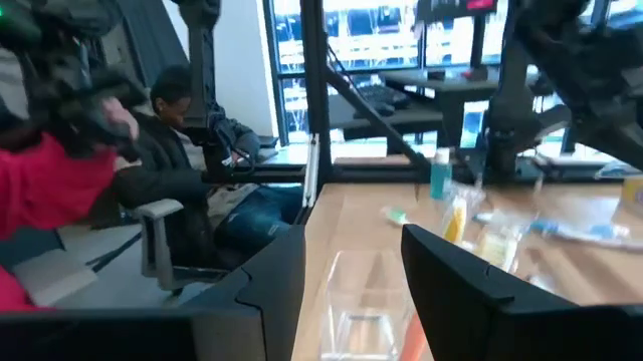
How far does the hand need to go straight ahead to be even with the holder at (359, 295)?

Approximately 209 millimetres.

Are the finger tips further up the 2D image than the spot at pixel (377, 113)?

No.

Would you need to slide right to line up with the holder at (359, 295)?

Yes

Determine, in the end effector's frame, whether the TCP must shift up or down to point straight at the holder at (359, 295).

Down.

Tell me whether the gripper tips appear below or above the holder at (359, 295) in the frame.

Above.

